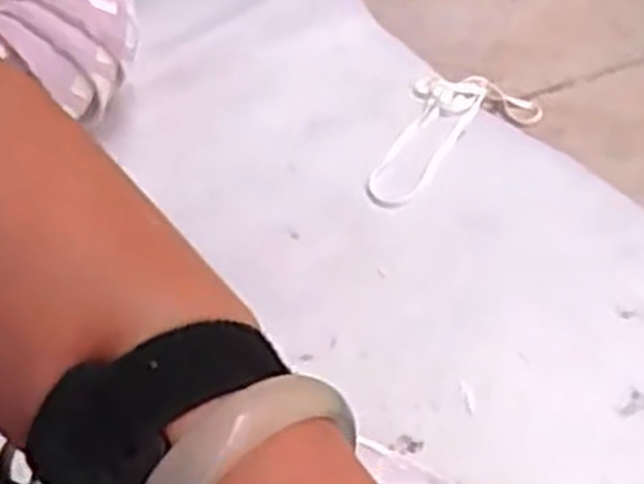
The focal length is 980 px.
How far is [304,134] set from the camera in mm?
1189

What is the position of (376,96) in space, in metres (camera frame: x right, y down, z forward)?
(0.067, -0.176, 1.185)

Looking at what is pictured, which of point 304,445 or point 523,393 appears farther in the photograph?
point 523,393

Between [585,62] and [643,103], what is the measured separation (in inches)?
3.80

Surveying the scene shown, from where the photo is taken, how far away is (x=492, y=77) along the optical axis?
3.868 ft

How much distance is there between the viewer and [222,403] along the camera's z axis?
0.22 m

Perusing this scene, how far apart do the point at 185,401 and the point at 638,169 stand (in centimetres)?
91.8

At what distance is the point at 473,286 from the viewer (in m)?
0.97

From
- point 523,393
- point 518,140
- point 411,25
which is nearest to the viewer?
point 523,393

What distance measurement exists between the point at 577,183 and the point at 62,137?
834 mm

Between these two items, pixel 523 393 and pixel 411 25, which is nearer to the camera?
pixel 523 393

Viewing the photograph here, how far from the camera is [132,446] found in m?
0.22

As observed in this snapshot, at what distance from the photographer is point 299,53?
1.27 meters

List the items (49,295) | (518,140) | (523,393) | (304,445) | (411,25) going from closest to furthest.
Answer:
(304,445)
(49,295)
(523,393)
(518,140)
(411,25)

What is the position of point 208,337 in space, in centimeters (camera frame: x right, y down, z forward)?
(-2.7, 2.3, 24.0)

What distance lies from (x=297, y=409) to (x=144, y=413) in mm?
34

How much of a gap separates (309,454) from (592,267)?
31.09 inches

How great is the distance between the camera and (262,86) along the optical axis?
125.4cm

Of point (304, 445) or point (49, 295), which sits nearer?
point (304, 445)

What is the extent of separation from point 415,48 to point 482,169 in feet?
0.80

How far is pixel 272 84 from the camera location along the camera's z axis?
1.25 meters

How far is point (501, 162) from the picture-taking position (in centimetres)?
107.1

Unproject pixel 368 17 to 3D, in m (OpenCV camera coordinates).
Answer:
(0.061, -0.290, 1.257)
